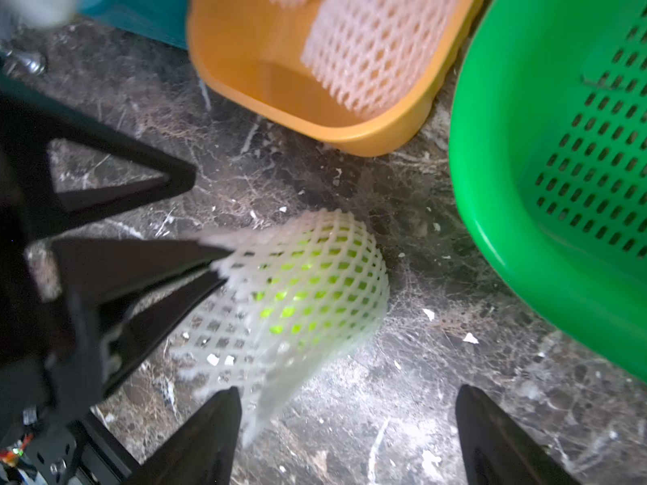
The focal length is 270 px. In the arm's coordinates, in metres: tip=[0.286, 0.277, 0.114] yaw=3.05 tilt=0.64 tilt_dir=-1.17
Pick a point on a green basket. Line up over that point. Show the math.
Green basket: at (593, 155)
Spot straight below the gripper: (391, 340)
Error right in the picture ~ 0.114 m
Error up in the picture ~ 0.105 m
Picture right, in the arm's axes = (cos(yaw), sin(yaw)) = (cos(3.05), sin(3.05)) = (-0.996, 0.091)
Picture up, in the arm's axes = (-sin(yaw), cos(yaw)) = (-0.091, -0.996)
Move = error right * picture right + error up * picture up = 0.114 * (-0.996, 0.091) + 0.105 * (-0.091, -0.996) = (-0.123, -0.094) m
Goal = tip + move = (0.286, 0.277) + (-0.123, -0.094) = (0.163, 0.183) m
Length of the move = sqrt((-0.123)**2 + (-0.094)**2) = 0.155 m
Already lined up (within 0.02 m)? 0.155 >= 0.02, so no
